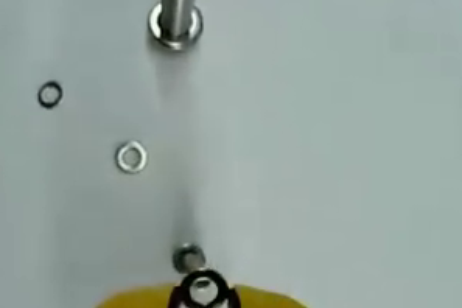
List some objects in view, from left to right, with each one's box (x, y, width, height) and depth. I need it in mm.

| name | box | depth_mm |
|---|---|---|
| silver metal washer | [115, 140, 33, 34] | 203 |
| silver metal washer | [148, 3, 54, 48] | 204 |
| silver metal bolt | [173, 244, 34, 31] | 190 |

